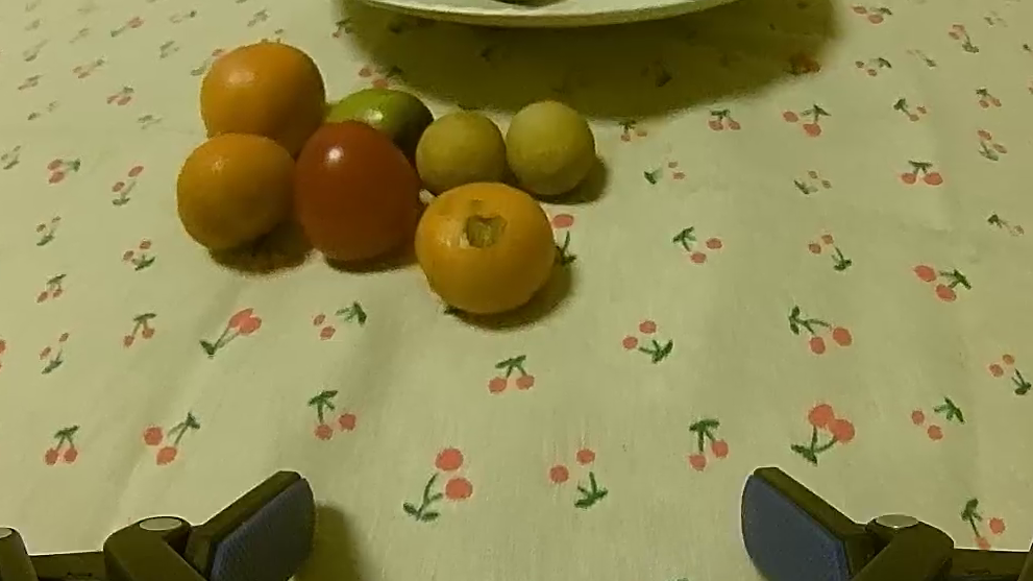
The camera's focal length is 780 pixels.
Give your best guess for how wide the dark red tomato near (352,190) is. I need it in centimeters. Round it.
4 cm
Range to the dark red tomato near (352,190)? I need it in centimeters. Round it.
20 cm
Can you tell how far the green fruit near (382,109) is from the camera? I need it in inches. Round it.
9 in
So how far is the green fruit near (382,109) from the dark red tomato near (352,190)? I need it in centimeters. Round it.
4 cm
